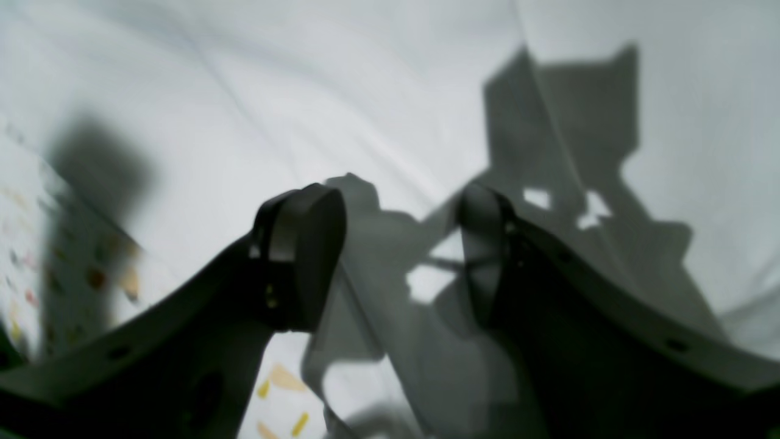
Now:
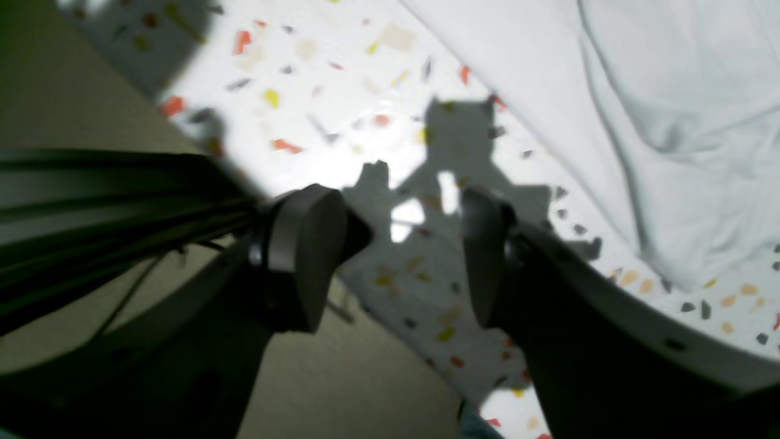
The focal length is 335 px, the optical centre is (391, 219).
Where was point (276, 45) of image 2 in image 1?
hidden
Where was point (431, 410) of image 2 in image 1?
out of view
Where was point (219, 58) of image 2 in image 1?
hidden
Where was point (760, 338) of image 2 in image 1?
out of view
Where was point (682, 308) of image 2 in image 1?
out of view
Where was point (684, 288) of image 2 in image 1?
out of view
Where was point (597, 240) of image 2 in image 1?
out of view
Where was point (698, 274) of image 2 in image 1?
out of view
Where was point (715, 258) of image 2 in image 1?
out of view
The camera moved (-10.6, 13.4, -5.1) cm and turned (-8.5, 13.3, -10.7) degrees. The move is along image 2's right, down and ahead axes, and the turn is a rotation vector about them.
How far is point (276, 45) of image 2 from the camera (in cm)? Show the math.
Same point in image 1: hidden, so can't triangulate
Depth ≈ 19.3 cm
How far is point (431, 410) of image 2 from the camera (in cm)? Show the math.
Same point in image 1: out of view, so can't triangulate
Depth ≈ 108.5 cm
